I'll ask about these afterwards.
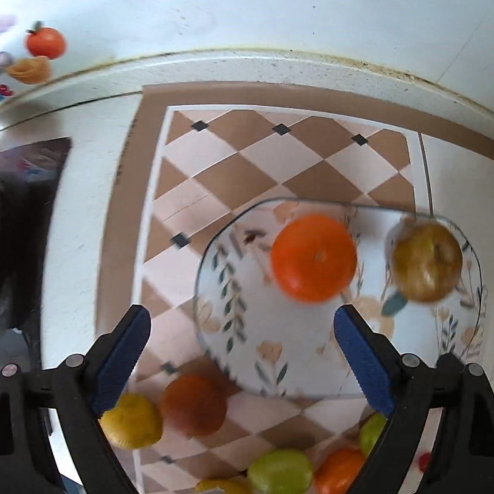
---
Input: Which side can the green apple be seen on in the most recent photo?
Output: right
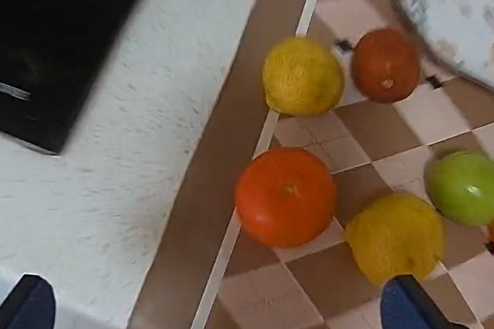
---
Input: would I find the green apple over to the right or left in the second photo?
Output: right
